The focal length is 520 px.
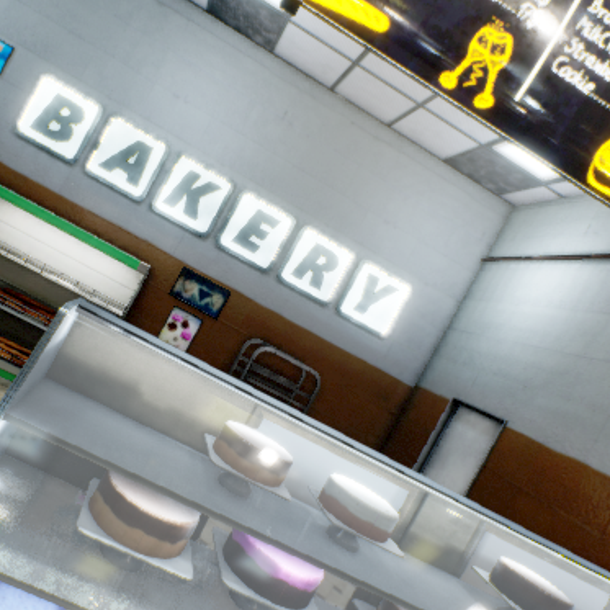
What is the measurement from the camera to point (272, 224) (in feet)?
22.0

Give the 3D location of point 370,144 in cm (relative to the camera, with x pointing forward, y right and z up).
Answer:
(704, 80, 209)

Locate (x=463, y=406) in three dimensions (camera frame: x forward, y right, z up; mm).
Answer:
(6488, 1809, -1198)

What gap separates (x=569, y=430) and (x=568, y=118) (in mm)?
2977

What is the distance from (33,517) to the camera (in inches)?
69.2

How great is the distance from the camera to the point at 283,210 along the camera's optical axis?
6.80 meters

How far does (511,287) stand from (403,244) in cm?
141

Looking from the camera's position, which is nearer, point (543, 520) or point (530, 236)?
point (543, 520)

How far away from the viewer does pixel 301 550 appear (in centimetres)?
186

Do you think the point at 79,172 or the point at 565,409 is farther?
the point at 79,172

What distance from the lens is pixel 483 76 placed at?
289cm

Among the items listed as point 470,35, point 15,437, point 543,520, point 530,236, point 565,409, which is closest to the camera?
point 15,437

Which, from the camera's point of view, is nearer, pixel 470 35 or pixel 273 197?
pixel 470 35

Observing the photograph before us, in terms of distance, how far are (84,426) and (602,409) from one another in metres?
4.43

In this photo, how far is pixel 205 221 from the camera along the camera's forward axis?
651 centimetres

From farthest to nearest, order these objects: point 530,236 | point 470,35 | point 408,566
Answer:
point 530,236
point 470,35
point 408,566

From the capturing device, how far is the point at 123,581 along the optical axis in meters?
1.72

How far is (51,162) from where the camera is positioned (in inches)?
235

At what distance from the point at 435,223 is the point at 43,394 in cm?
629

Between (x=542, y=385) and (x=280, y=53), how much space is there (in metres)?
4.78

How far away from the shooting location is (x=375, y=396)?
7.32 m

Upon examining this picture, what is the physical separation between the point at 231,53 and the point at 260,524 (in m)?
6.10

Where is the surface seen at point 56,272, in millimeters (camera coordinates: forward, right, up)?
(5980, -3027, 397)
